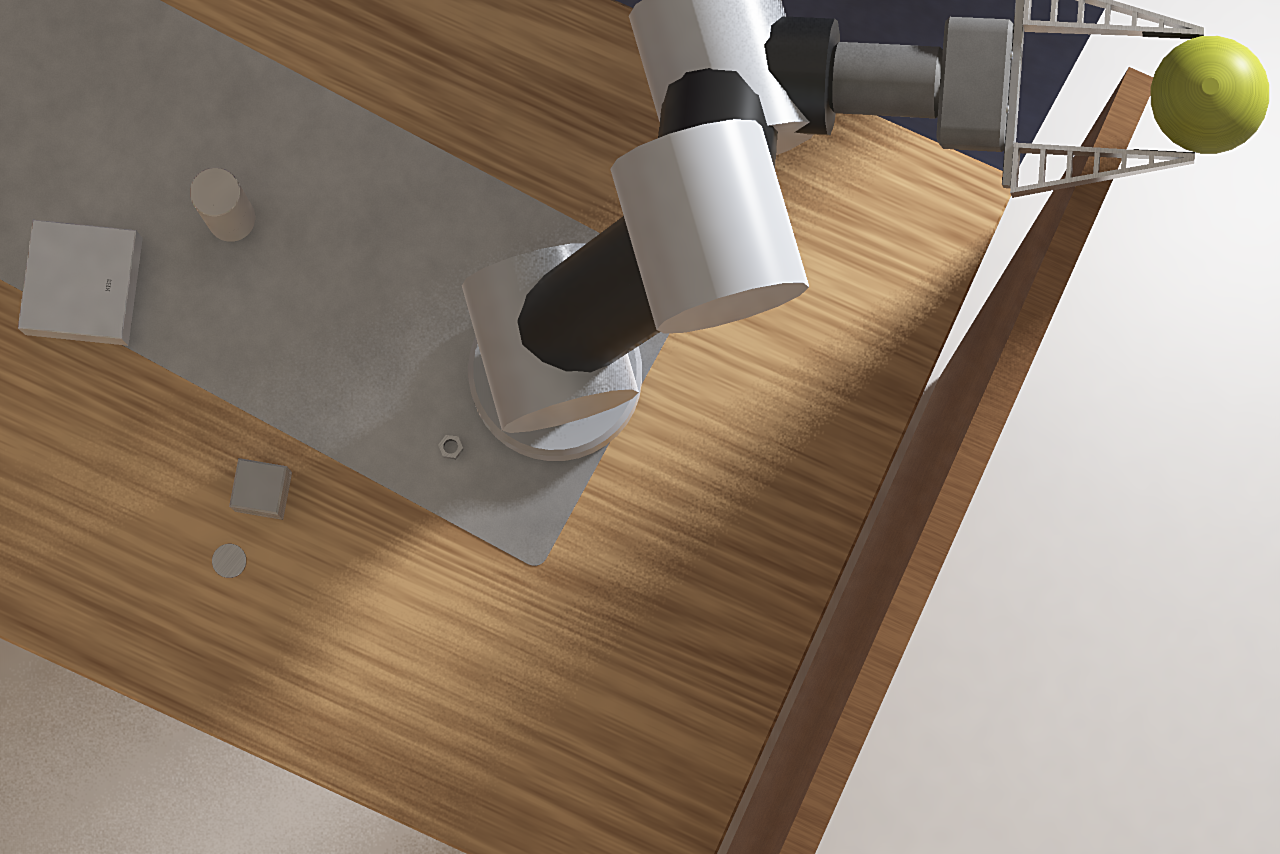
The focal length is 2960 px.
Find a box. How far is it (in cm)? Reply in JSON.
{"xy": [80, 282], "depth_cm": 216.8}
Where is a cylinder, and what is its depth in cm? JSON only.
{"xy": [222, 204], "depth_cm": 211.8}
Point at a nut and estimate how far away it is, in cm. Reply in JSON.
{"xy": [445, 441], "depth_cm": 217.4}
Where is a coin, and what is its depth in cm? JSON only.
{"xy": [229, 560], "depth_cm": 216.7}
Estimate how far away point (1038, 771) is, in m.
3.025
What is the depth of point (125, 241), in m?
2.173
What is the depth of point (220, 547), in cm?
216.8
